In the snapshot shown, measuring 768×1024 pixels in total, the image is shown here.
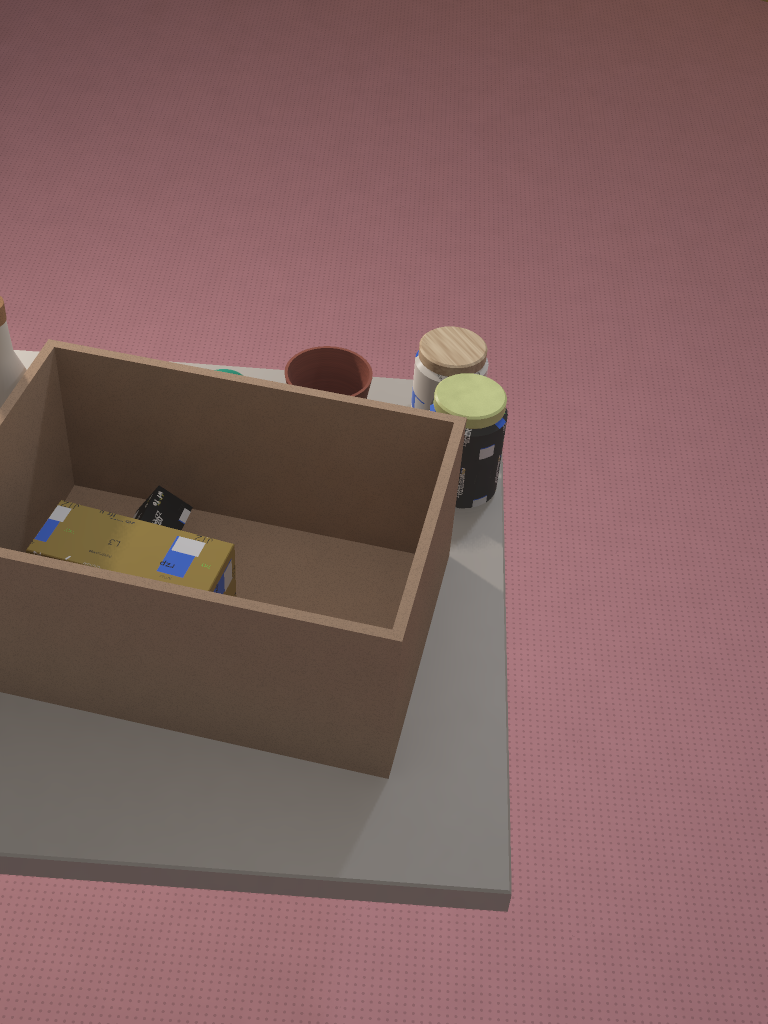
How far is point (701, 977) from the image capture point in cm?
179.8

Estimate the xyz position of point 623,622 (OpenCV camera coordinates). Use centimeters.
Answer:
(40.7, 18.8, 225.5)

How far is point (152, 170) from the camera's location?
323.7cm

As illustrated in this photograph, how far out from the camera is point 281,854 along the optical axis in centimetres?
101.3

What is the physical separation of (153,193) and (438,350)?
6.643 ft

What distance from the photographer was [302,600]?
119.8cm

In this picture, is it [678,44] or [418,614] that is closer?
[418,614]

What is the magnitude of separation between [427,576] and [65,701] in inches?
12.56

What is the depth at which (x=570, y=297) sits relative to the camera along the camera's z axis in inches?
115.91

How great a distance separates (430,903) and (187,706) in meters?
0.246

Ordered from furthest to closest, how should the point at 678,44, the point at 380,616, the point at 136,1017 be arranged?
1. the point at 678,44
2. the point at 136,1017
3. the point at 380,616

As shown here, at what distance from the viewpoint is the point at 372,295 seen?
290.8 cm

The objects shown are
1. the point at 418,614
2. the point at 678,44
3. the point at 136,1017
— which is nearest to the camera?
the point at 418,614

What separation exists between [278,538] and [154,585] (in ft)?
0.940

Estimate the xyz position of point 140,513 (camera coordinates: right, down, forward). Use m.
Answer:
(-0.221, 0.001, 1.205)

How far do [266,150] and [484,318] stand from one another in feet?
2.793

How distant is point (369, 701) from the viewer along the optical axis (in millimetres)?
1006

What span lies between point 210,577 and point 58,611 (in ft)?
0.413

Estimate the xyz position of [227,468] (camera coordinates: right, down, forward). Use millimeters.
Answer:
(-145, -40, 1228)

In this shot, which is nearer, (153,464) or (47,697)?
(47,697)

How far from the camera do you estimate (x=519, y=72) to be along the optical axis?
3729mm

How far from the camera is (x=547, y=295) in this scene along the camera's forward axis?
294.5cm

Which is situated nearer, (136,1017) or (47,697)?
(47,697)
